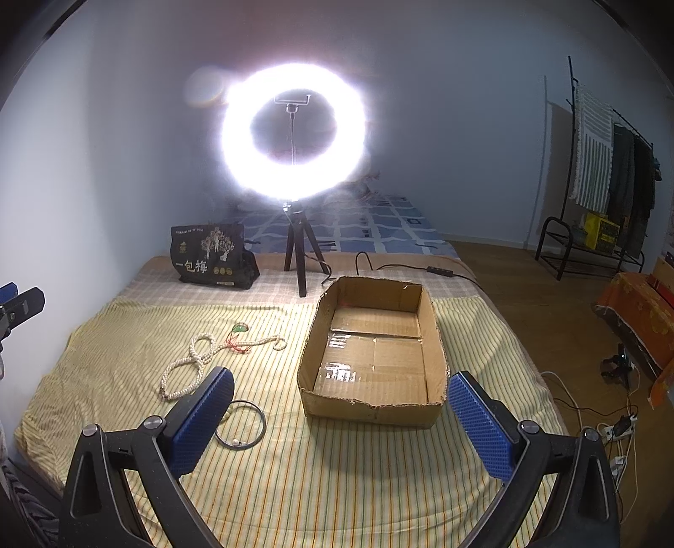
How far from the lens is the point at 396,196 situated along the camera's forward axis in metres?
1.610

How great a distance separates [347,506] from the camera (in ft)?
0.647

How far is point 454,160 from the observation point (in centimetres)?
150.7

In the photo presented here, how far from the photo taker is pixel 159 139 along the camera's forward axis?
23.91 inches

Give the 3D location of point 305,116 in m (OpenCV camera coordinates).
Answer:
(-0.063, -0.330, 0.401)

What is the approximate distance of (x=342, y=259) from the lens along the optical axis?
27.24 inches

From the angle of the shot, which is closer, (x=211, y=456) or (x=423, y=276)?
(x=211, y=456)

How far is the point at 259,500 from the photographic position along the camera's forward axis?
0.197 metres

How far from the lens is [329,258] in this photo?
2.283 ft

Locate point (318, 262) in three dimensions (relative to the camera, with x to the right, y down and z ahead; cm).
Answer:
(-5.5, -7.9, 67.9)

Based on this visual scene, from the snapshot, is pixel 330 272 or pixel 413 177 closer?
pixel 330 272

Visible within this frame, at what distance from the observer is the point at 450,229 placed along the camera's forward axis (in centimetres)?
178.3

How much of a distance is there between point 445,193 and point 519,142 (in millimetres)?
781

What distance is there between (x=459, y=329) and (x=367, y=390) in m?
0.218

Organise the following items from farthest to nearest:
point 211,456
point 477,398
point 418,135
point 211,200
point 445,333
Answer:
point 418,135, point 211,200, point 445,333, point 211,456, point 477,398

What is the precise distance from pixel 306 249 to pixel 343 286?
0.361 metres

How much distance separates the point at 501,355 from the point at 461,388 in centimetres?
36.0
